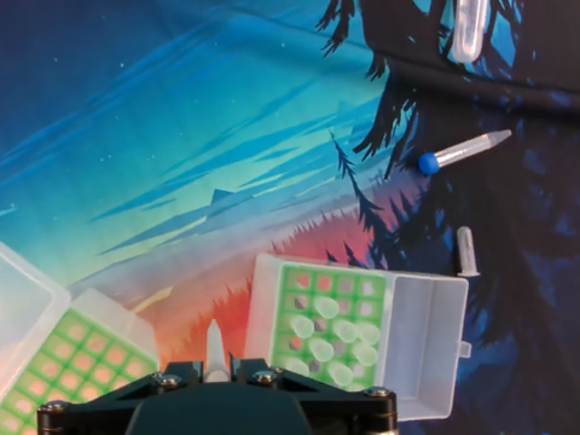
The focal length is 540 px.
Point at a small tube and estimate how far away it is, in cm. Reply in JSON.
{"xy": [468, 267], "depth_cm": 58.7}
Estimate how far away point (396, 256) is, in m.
0.585
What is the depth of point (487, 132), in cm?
59.0
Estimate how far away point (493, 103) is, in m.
0.576
